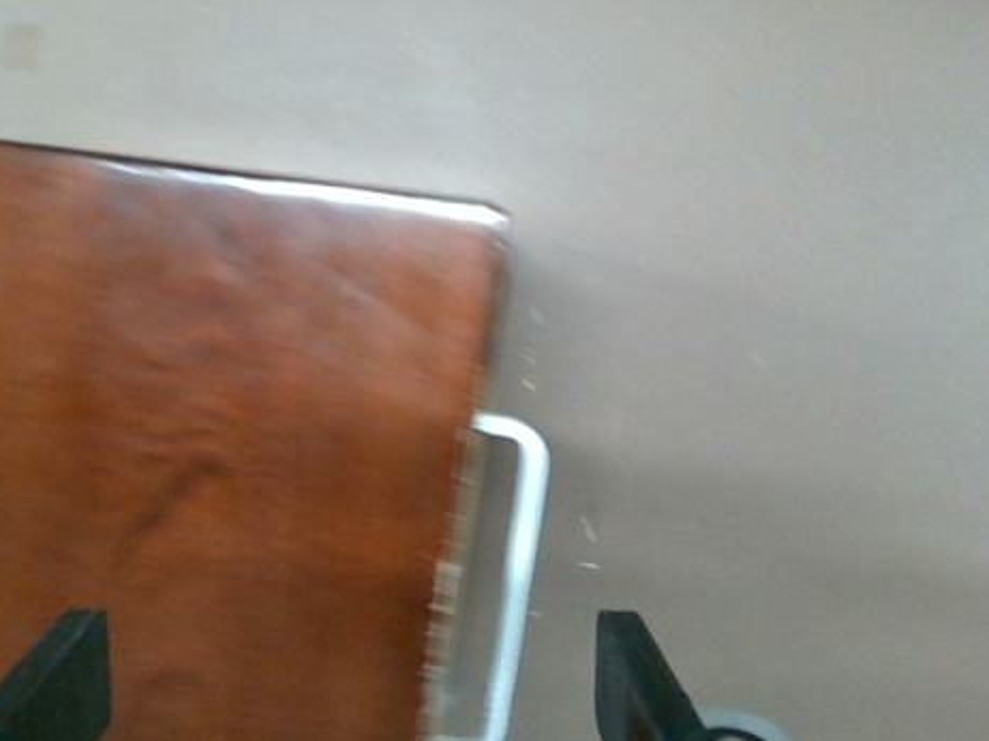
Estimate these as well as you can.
Prompt: Tell me the gap between the fingertips and the handle at 510,585. Don't guess: give "not visible" if it isn't shown.
Response: 39.3 centimeters.

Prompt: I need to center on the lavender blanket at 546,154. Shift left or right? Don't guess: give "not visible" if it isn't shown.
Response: not visible

